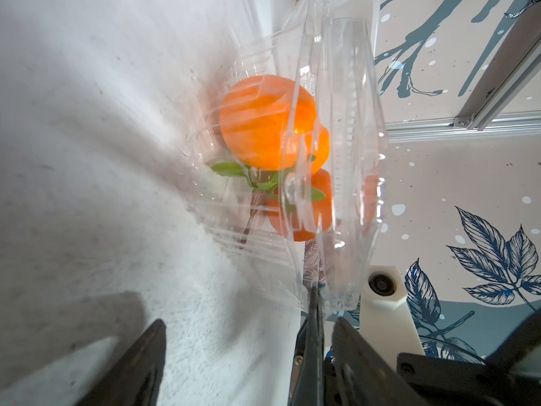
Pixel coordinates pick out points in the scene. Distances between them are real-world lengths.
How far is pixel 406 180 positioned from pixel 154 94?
70.8 cm

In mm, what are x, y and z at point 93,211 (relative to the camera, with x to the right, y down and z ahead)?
(-60, 3, 71)

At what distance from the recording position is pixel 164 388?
0.108m

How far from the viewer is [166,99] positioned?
0.099m

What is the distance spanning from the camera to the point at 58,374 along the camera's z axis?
0.206ft

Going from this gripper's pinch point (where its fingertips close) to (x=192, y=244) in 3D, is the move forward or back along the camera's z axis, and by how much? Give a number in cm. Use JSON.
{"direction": "forward", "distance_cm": 3.1}

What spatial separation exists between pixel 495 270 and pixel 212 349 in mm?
653

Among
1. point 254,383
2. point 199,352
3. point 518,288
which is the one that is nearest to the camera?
point 199,352

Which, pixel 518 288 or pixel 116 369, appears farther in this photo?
pixel 518 288

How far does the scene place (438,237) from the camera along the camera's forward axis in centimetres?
59.4

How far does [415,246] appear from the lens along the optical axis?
23.67 inches

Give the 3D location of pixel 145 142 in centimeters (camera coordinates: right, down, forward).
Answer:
(-5.2, -2.4, 8.9)

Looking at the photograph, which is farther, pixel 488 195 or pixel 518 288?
pixel 488 195

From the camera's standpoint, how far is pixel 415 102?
24.67 inches

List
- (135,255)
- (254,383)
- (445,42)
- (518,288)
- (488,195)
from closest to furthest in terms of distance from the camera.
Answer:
(135,255) → (254,383) → (445,42) → (518,288) → (488,195)

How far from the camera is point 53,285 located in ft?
0.199

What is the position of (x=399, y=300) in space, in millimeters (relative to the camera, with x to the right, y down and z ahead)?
(108, 77, 206)

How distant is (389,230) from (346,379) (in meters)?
0.609

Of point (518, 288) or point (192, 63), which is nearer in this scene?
point (192, 63)

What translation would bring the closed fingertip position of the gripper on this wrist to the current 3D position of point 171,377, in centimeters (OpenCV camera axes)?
(-4.1, 3.5, 1.7)

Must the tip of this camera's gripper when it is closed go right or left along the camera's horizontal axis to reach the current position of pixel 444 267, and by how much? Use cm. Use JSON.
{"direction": "right", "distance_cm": 40.7}

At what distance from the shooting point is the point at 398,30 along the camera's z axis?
0.466 meters

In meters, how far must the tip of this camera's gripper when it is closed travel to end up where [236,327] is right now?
0.112

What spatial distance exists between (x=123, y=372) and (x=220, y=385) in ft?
0.428

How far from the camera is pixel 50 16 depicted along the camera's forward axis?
0.055 metres

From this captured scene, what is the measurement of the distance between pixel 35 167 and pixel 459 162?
815mm

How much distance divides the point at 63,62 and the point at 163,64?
0.142ft
